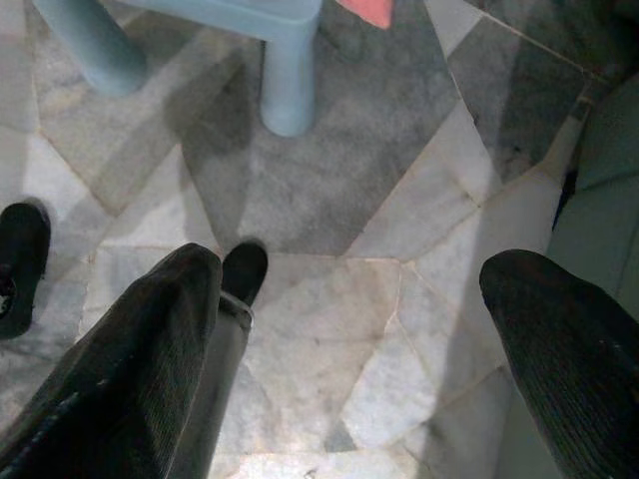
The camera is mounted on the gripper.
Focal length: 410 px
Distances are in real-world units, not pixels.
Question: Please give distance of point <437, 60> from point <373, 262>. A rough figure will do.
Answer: ~35 cm

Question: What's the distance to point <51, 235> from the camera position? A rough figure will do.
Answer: ~59 cm

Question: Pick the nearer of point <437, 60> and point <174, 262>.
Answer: point <174, 262>

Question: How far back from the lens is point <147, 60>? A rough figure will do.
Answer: ~60 cm

